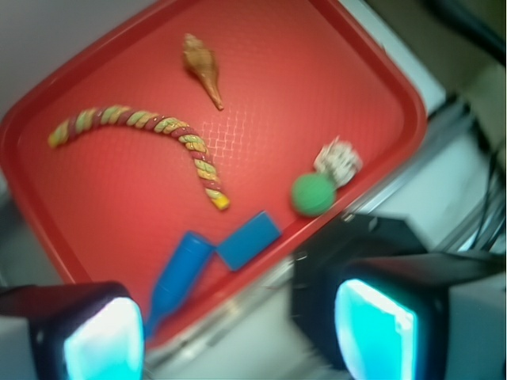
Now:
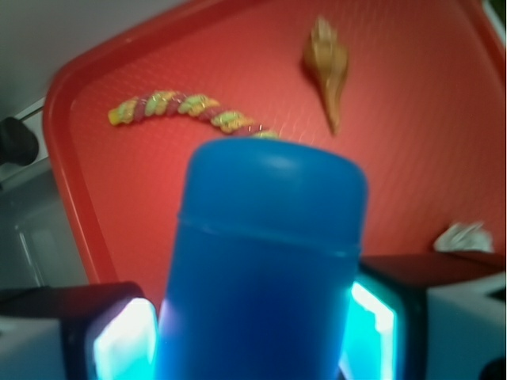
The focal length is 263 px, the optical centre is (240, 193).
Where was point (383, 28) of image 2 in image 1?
[237, 27]
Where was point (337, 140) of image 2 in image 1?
[223, 112]
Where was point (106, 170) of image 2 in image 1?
[55, 183]
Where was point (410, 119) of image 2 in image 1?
[272, 84]
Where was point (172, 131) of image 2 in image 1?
[100, 139]
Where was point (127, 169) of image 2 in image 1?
[71, 177]
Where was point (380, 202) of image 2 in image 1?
[267, 148]
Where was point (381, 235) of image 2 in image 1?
[275, 171]
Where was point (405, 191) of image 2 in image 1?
[283, 136]
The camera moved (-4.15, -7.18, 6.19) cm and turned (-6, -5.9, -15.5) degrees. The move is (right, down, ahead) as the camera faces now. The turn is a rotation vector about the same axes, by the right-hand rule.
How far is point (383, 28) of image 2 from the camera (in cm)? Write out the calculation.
In image 1: (237, 27)
Lens distortion: too large to triangulate
Depth ≈ 20.9 cm
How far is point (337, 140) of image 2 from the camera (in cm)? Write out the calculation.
In image 1: (223, 112)
Lens distortion: small
Corrected for the turn = (223, 112) rotated by (6, 5.9, 15.5) degrees = (277, 83)
Disparity in x = 277 - 337 = -60 px
Pixels from centre = 277 - 240 = 37 px
Depth = (focal length · move right - pixels from centre · move ahead) / disparity = (263 · (-4.15) - 37 · 6.19) / (-60) = (-1091.45 - 229.03) / (-60) = -1320.48 / (-60) = 22.0 cm
